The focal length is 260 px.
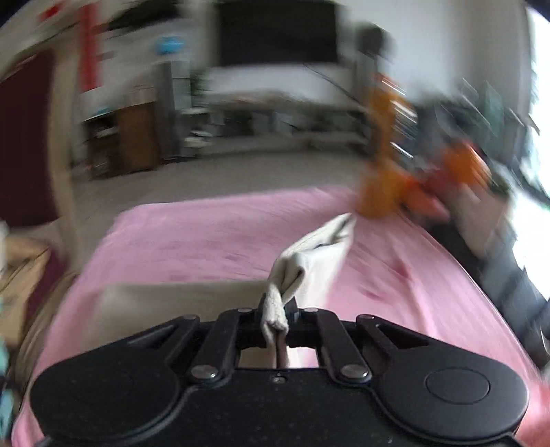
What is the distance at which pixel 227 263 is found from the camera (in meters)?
0.402

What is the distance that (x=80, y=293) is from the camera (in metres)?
0.331

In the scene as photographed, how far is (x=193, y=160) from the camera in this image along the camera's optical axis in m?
2.225

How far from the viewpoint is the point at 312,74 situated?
2013mm

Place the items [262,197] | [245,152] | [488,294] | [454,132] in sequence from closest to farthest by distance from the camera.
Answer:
[488,294]
[262,197]
[454,132]
[245,152]

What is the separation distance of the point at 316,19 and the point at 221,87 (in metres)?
1.111

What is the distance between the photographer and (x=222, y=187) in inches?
65.24

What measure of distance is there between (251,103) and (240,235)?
75.43 inches

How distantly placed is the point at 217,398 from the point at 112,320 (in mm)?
335

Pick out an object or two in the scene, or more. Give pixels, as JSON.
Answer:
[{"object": "beige garment", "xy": [309, 265]}]

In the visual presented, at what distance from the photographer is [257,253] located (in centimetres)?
42.5

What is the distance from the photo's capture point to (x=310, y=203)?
572 millimetres

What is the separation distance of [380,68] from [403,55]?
0.442 meters

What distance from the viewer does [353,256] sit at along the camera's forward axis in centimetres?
41.3

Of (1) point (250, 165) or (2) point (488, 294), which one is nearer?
(2) point (488, 294)

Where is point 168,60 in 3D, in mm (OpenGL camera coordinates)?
(-992, 1574, -1705)

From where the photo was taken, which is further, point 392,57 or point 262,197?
point 392,57

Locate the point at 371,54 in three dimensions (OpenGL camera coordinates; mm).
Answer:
(863, 1747, -1853)
